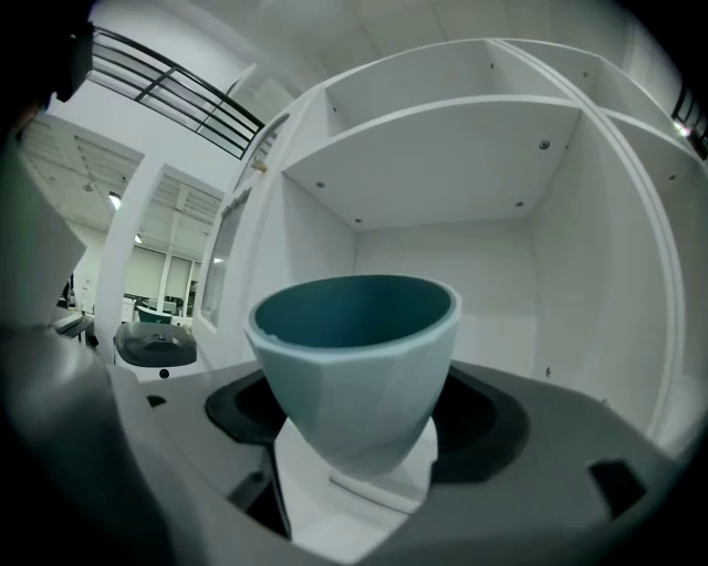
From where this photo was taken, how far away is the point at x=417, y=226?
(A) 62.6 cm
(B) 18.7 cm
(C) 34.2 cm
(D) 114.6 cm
C
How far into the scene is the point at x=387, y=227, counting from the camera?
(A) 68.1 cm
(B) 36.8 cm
B
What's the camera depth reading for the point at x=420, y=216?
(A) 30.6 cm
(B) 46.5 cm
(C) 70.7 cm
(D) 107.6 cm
A
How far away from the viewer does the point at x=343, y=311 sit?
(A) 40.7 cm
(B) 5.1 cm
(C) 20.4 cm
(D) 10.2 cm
D
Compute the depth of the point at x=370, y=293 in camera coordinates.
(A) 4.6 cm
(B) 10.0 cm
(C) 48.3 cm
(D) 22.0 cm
B
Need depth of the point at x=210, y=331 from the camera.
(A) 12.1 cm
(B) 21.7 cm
B
